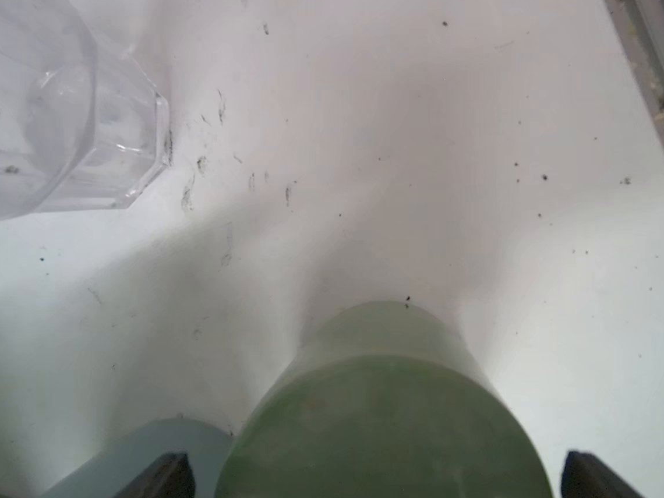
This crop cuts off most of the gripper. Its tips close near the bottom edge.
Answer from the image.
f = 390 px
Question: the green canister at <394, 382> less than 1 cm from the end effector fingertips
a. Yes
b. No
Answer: b. No

